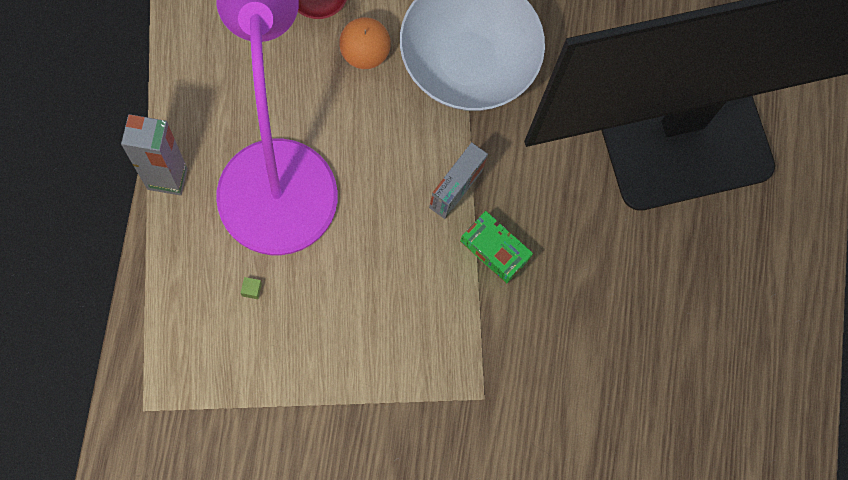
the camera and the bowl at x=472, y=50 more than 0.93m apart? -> Yes
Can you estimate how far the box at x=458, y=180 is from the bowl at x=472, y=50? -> 0.22m
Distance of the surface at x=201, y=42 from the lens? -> 1.66m
